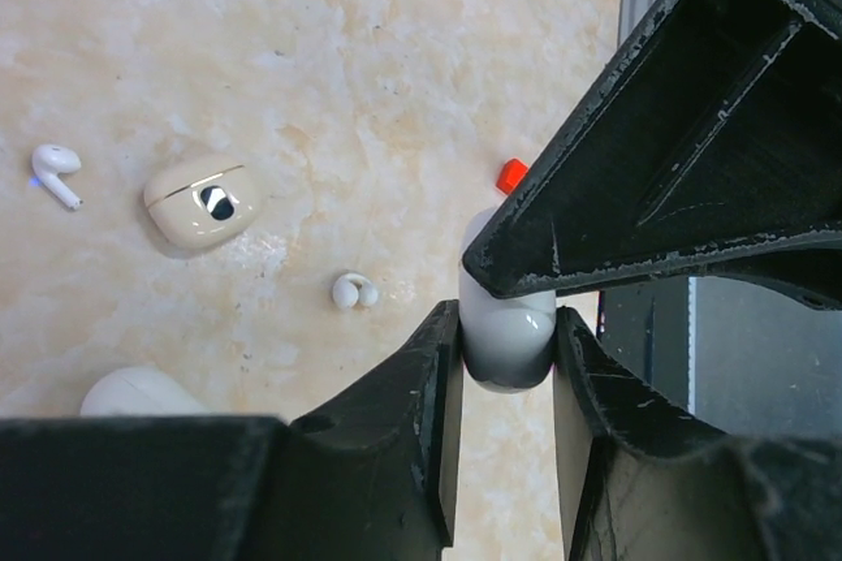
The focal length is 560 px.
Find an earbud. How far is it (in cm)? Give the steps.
Location: (54, 158)
Edges: (48, 188), (77, 156)
Apparent span = sqrt((77 - 48)^2 + (188 - 156)^2) = 43 px
Physical span: about 2.0 cm
Depth = focal length * physical span / apparent span = 560 * 2.0 / 43 = 26.0 cm
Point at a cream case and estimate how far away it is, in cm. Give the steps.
Location: (203, 199)
Edges: (156, 224), (251, 176)
Apparent span = sqrt((251 - 156)^2 + (224 - 176)^2) = 106 px
Physical span: about 5.3 cm
Depth = focal length * physical span / apparent span = 560 * 5.3 / 106 = 28.0 cm
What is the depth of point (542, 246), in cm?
11.8
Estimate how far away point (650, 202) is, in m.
0.117
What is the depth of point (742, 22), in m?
0.110
